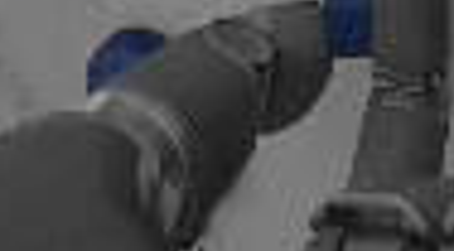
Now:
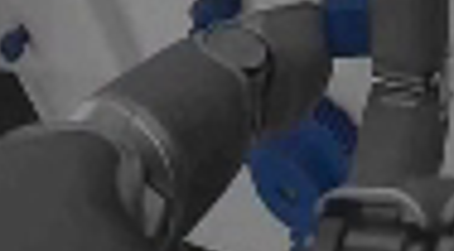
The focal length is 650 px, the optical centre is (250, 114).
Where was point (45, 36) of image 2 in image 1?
out of view
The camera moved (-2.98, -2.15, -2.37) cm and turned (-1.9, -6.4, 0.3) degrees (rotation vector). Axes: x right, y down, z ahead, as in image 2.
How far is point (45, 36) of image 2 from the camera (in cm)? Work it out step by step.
In image 1: out of view, so can't triangulate
Depth by eye ~ 31.7 cm
